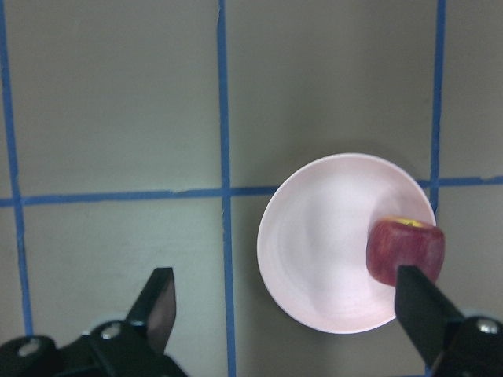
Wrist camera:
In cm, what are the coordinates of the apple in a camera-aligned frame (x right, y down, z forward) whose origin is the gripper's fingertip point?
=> (12.7, 1.4, 19.6)
